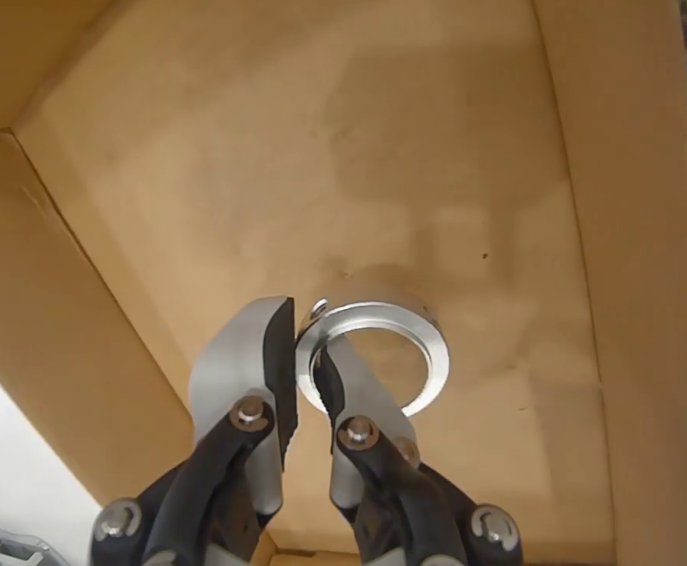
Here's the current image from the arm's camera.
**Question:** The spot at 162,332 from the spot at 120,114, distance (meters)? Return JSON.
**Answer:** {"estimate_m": 0.102}

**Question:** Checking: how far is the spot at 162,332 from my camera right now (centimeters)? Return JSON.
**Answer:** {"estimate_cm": 18.7}

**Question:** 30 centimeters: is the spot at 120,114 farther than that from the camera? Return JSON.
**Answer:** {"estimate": false}

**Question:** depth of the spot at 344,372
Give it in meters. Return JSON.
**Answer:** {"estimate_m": 0.102}

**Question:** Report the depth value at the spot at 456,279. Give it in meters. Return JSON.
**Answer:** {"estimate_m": 0.134}

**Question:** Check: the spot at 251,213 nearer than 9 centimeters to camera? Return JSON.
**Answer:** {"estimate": false}

